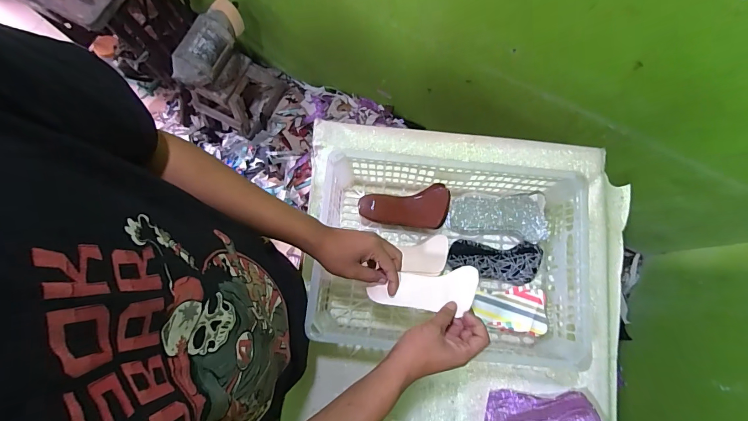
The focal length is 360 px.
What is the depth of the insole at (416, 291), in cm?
55.0
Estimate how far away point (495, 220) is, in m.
0.675
